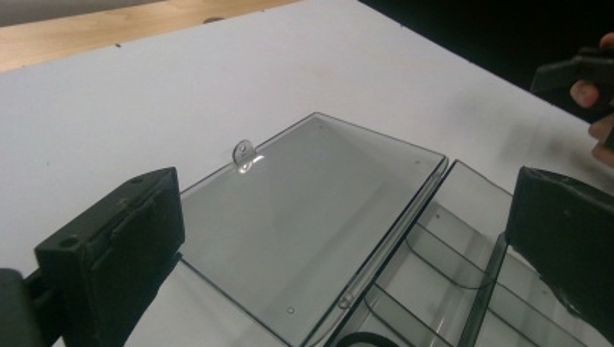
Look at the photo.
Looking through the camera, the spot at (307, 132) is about 291 millimeters away.
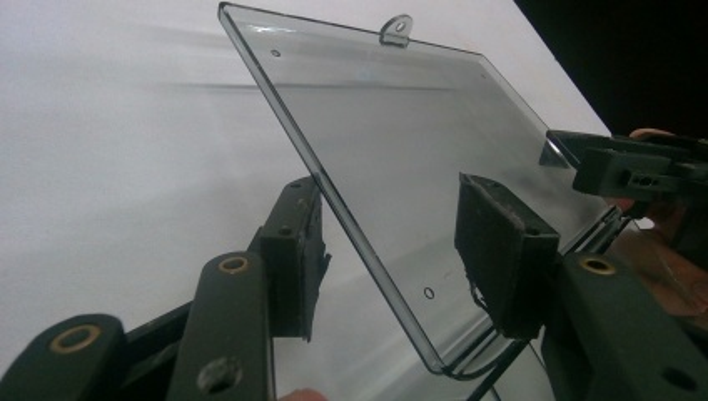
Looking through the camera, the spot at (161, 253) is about 98 millimeters away.
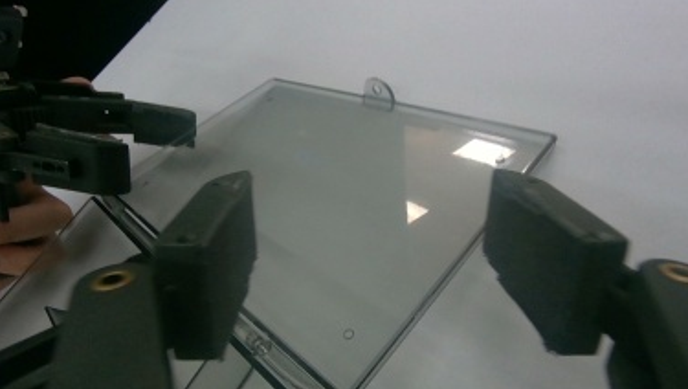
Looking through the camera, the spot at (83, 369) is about 52 millimeters away.
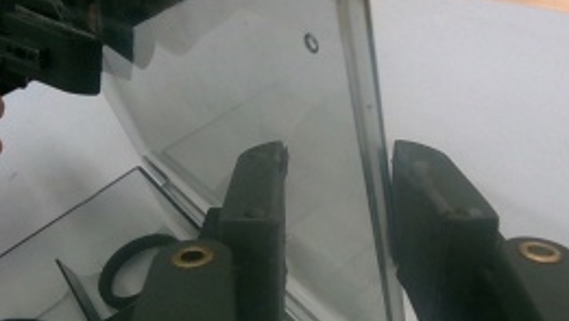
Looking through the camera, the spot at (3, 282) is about 229 millimeters away.
